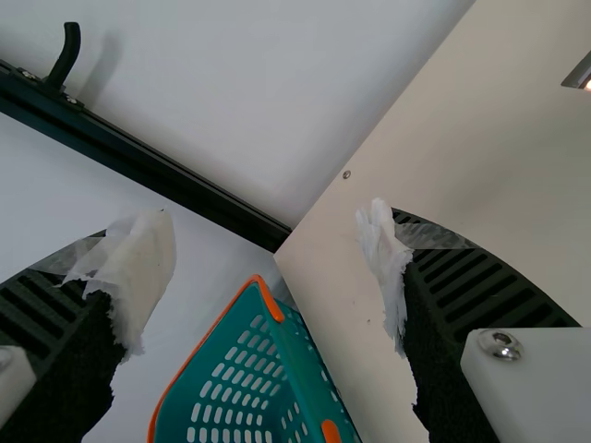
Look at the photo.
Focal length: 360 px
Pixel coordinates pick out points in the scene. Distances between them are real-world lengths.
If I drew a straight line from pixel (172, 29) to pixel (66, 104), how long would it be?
about 0.154m
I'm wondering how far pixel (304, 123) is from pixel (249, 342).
about 0.345m
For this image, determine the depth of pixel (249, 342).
about 0.550m
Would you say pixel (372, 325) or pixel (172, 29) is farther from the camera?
pixel (172, 29)
